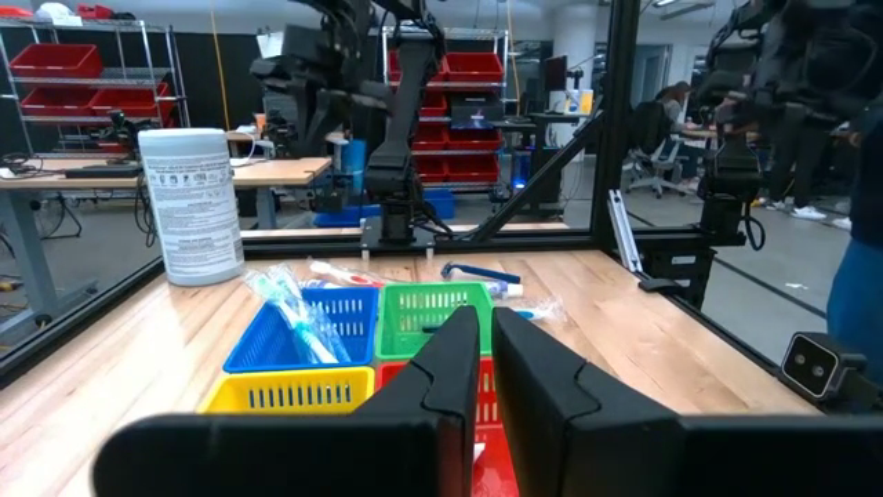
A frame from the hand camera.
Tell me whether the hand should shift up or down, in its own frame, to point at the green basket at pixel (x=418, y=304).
In the gripper's frame, the vertical direction toward the green basket at pixel (x=418, y=304) is down.
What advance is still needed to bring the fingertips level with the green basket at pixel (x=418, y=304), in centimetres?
Approximately 35.0 centimetres.
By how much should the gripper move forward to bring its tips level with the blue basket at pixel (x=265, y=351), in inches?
9.6 inches forward.
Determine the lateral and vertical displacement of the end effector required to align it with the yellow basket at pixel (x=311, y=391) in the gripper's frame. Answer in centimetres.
The in-plane displacement from the gripper axis to the yellow basket at pixel (x=311, y=391) amounts to 11.1 centimetres to the left and 15.5 centimetres down.
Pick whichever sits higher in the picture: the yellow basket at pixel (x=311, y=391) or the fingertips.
The fingertips are higher in the picture.
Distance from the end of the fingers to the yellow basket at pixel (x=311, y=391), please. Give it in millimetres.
Roughly 263 millimetres.
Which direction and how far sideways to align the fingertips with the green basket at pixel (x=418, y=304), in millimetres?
41 millimetres to the left to line up with the green basket at pixel (x=418, y=304).
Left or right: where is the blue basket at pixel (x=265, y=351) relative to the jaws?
Should be left.
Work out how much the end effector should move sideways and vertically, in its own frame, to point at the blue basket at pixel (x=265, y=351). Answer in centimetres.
In the gripper frame, pointing the fingers straight at the blue basket at pixel (x=265, y=351) calls for a shift of 17.0 centimetres to the left and 16.1 centimetres down.
